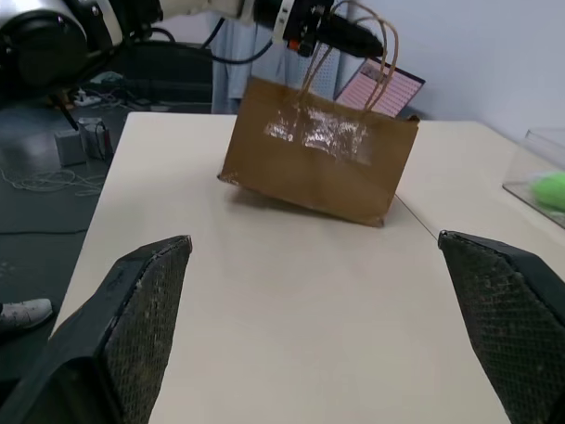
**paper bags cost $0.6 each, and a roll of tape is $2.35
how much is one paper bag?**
$0.6 each

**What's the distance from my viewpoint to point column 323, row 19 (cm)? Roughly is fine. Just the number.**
35

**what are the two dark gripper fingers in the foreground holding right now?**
nothing, they're open and empty

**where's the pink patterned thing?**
it's sticking up out of the top of the brown paper bag.

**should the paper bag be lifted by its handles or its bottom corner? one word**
handles

